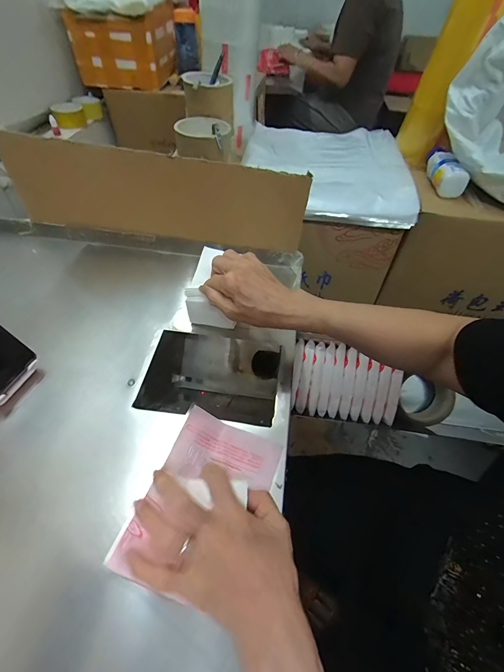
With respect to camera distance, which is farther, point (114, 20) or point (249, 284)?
point (114, 20)

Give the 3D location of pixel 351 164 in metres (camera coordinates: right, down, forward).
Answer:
(0.205, -0.353, 0.637)

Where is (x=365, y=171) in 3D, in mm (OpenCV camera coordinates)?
(227, -328, 614)

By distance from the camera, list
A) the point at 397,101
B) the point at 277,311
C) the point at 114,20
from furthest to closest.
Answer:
the point at 397,101
the point at 114,20
the point at 277,311

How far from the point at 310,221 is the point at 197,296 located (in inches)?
11.71

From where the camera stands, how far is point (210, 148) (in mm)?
536

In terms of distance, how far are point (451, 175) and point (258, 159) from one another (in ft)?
1.218

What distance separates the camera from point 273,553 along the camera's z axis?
0.853 ft

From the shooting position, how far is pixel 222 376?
571 millimetres

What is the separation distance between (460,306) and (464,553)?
22.18 inches

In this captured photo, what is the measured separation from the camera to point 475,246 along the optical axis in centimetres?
57.8

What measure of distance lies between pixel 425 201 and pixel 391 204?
0.064m

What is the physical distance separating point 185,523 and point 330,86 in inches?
68.66

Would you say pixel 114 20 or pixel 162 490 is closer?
pixel 162 490

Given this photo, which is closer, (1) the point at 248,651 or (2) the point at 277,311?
(1) the point at 248,651

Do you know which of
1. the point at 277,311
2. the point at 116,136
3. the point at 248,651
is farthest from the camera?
the point at 116,136

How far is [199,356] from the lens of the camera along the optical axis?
0.565 metres

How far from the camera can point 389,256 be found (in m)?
0.627

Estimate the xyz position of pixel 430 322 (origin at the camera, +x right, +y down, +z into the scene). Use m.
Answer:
(0.212, -0.016, 0.366)

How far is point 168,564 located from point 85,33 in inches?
50.57

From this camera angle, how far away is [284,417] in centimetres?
37.6

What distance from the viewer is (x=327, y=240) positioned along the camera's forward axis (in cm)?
61.7

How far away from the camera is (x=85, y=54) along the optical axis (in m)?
0.933
